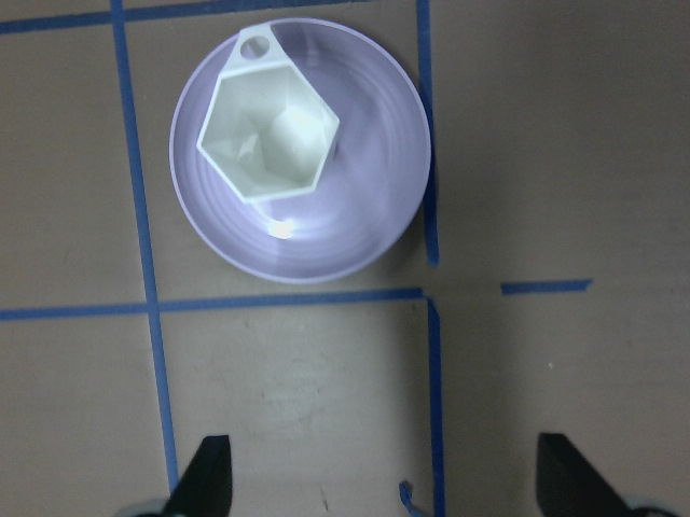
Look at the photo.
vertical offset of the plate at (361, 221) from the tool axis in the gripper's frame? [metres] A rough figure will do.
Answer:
0.06 metres up
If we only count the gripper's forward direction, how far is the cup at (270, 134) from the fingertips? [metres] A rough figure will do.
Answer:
approx. 0.26 metres
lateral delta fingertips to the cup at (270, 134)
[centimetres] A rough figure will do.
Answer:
8 centimetres to the left
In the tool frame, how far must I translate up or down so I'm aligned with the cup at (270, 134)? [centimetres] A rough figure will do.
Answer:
13 centimetres up
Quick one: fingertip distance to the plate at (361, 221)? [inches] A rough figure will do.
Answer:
approx. 10 inches
